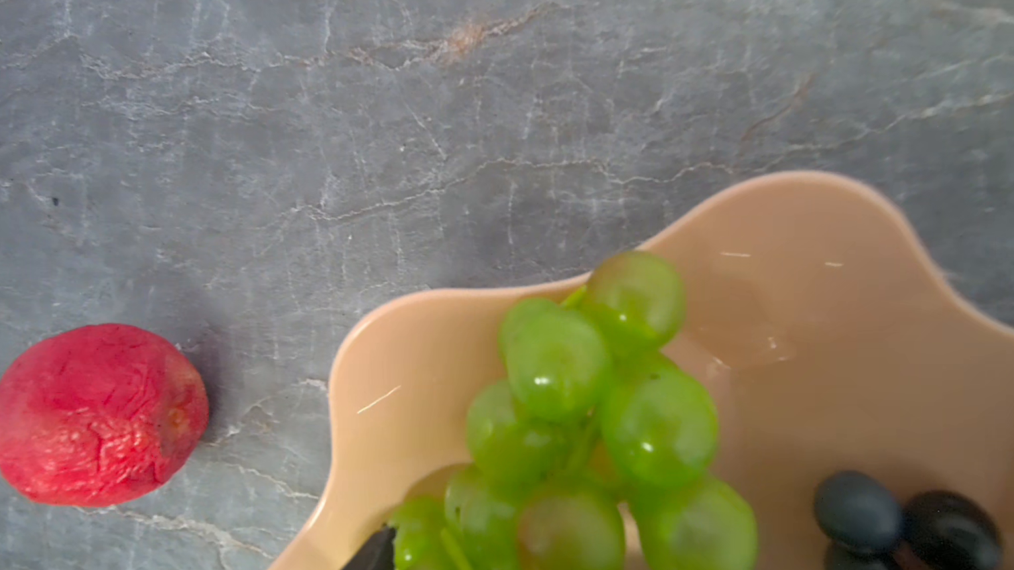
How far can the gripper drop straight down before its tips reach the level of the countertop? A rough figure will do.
67 mm.
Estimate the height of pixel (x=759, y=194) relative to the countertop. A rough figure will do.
68 mm.
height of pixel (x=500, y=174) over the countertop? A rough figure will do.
0 mm.
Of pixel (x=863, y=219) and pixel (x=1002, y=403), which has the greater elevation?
Pixel (x=863, y=219).
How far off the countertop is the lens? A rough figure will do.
163 mm.
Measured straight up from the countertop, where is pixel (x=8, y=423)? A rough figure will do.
57 mm.
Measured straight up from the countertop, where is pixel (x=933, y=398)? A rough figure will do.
41 mm.
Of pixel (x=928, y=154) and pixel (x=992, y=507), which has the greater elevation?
Pixel (x=992, y=507).
